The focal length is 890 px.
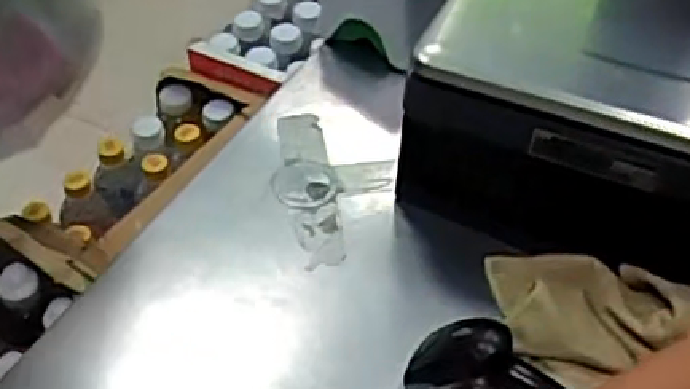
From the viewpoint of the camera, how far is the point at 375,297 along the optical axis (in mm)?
799

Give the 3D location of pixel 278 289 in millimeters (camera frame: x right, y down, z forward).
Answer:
(-61, 85, 800)

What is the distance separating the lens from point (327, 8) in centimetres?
108.6

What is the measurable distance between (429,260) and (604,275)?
14.7cm

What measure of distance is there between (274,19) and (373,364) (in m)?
0.670

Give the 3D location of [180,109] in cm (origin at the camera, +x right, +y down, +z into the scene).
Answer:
(-21.5, -11.1, 114.9)

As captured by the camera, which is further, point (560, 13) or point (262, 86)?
point (262, 86)

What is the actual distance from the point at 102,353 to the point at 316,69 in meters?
0.458

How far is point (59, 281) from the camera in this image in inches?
33.57

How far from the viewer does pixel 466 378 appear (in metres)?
0.683

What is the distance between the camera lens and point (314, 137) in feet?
3.209

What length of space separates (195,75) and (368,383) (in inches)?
21.84

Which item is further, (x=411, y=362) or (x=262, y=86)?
(x=262, y=86)

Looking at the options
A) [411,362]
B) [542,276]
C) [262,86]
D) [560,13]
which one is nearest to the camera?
[411,362]

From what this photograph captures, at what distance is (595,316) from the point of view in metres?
0.752

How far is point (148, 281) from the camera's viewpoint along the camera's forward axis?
0.791 m

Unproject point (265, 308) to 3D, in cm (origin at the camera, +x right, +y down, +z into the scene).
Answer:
(-7.1, 10.1, 78.3)

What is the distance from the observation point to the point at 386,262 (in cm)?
81.8

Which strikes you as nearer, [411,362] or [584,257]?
[411,362]

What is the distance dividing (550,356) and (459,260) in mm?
123

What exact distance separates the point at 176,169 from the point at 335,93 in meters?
0.205

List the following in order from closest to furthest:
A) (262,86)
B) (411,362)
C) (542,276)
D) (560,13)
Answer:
1. (411,362)
2. (542,276)
3. (560,13)
4. (262,86)

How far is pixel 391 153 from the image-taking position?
42.93 inches
